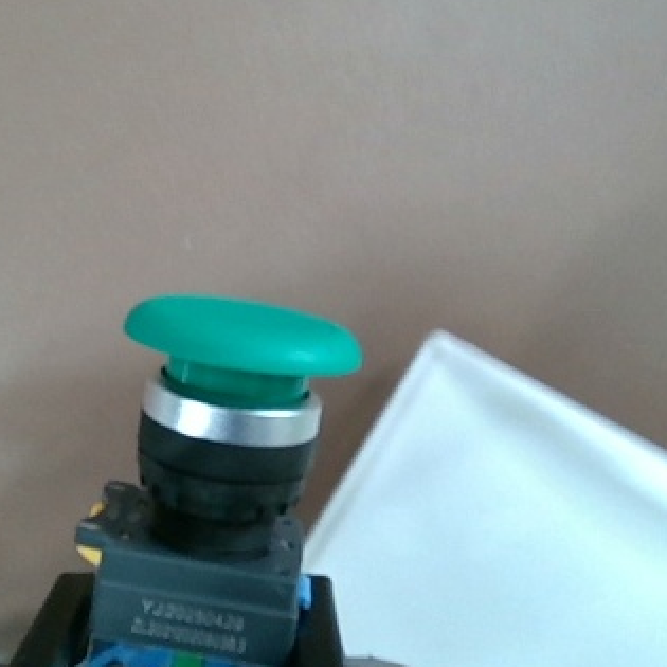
I need the length of the green cap at x=242, y=354.
Options: 0.7 centimeters | 2.1 centimeters | 3.7 centimeters | 1.2 centimeters
Answer:
3.7 centimeters
teleop here, will the green cap at x=242, y=354 fit between the pads at 0.7 centimeters open?
Options: No | Yes
Answer:
No
Checking: how far is the green cap at x=242, y=354 from my camera right now?
Options: 12.8 centimeters | 5.9 centimeters
Answer:
12.8 centimeters
